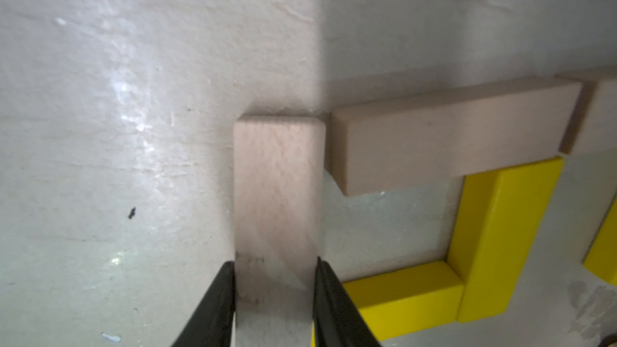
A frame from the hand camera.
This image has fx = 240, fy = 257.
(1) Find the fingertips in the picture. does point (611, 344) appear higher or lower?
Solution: Lower.
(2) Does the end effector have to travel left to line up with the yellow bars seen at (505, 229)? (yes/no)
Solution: No.
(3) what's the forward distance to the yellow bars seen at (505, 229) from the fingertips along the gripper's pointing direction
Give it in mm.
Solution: 18
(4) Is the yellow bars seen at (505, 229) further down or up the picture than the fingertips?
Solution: Up.
